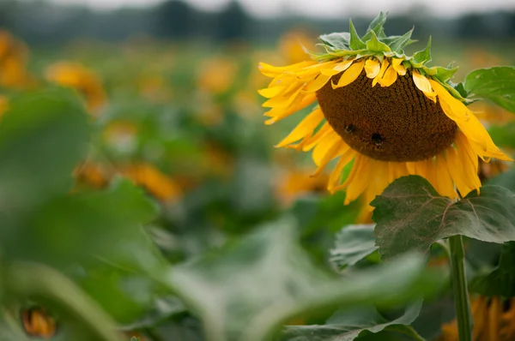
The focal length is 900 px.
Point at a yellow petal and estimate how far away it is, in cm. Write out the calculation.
Position in the image: (468, 124)
Opposite edges: (430, 80), (505, 160)
Size in pixels = sqrt((505 - 430)^2 + (160 - 80)^2) = 110 px
Real size: about 10.4 cm
Distance from the camera = focal length * real size / size in pixels = 900 * 10.4 / 110 = 85.1 cm
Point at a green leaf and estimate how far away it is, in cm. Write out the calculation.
Position in the image: (353, 245)
Opposite edges: (332, 263), (373, 225)
Size in pixels = sqrt((373 - 332)^2 + (263 - 225)^2) = 56 px
Real size: about 5.8 cm
Distance from the camera = focal length * real size / size in pixels = 900 * 5.8 / 56 = 93.2 cm
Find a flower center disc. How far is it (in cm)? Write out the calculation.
Position in the image: (387, 118)
Opposite edges: (317, 96), (454, 137)
Size in pixels = sqrt((454 - 317)^2 + (137 - 96)^2) = 143 px
Real size: about 13.9 cm
Distance from the camera = focal length * real size / size in pixels = 900 * 13.9 / 143 = 87.5 cm
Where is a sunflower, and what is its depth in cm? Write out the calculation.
Position in the image: (379, 116)
Opposite edges: (259, 66), (510, 158)
Size in pixels = sqrt((510 - 259)^2 + (158 - 66)^2) = 267 px
Real size: about 26.2 cm
Distance from the camera = focal length * real size / size in pixels = 900 * 26.2 / 267 = 88.3 cm
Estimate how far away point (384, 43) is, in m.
0.88
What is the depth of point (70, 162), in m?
0.61
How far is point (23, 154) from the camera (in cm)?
59.8
